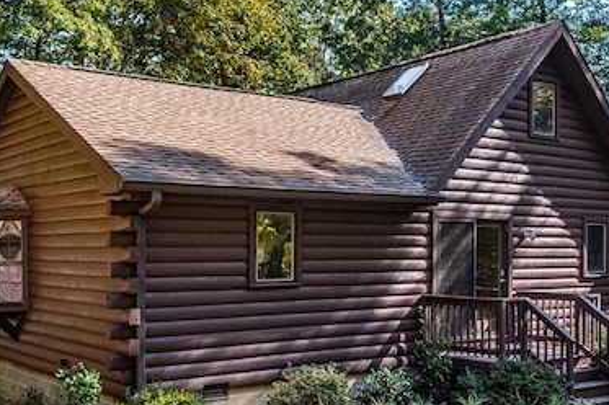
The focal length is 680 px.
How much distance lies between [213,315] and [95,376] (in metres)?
1.59

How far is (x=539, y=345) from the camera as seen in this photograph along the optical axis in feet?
34.3

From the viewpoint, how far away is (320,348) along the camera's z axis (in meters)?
9.60

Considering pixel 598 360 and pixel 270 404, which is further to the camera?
pixel 598 360

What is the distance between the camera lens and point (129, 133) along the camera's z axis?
9168 mm

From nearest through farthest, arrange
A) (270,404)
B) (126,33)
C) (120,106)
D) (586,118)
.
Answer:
(270,404) → (120,106) → (586,118) → (126,33)

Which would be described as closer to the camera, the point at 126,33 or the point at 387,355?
the point at 387,355

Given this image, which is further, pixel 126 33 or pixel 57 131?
pixel 126 33

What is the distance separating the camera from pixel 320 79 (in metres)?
33.4

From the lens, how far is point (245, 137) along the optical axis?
10470 millimetres

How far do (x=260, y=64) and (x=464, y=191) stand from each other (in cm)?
1531

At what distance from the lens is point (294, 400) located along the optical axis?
8.35m

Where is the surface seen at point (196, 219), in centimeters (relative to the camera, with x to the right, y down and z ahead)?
(-137, 23, 876)

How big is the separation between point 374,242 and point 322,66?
956 inches

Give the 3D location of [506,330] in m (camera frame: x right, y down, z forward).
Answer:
(2.99, 1.89, 9.83)

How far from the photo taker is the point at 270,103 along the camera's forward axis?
12825mm

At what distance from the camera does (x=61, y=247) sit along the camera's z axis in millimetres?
9778

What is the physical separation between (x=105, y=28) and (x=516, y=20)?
1606 cm

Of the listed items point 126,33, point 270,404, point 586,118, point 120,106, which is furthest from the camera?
point 126,33

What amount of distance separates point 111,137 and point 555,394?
6737mm

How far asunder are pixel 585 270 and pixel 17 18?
18053mm

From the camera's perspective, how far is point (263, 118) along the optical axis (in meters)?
11.8

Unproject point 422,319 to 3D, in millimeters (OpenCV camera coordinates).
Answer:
(1870, 1856, 10638)
